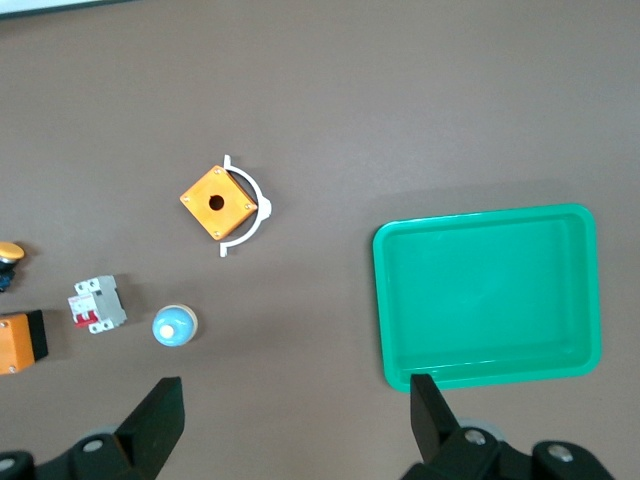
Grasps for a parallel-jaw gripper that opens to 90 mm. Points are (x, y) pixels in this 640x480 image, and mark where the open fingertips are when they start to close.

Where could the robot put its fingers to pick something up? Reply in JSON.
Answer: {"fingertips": [[65, 295], [114, 278]]}

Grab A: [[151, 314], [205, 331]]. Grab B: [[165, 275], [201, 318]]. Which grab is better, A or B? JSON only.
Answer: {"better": "A", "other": "slips"}

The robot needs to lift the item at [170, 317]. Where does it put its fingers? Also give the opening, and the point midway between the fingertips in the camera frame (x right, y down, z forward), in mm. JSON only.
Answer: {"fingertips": [[161, 302], [194, 343]], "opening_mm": 80, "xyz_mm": [-223, 126, 595]}

